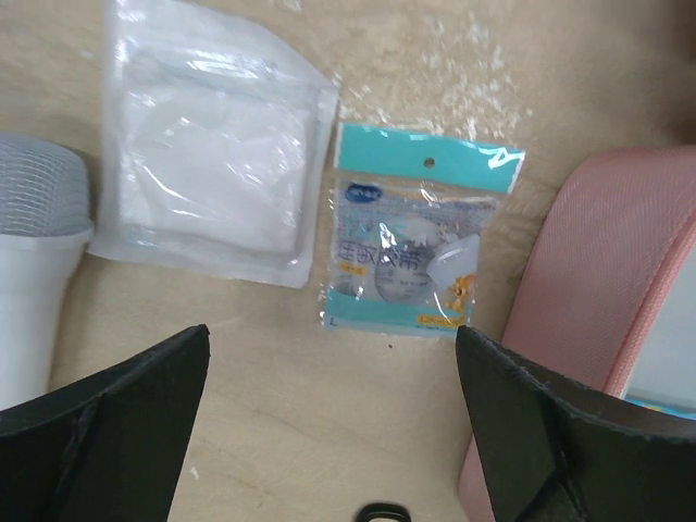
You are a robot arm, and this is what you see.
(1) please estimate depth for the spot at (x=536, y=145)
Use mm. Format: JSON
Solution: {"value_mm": 196}
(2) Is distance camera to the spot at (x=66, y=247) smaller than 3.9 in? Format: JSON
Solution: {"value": false}
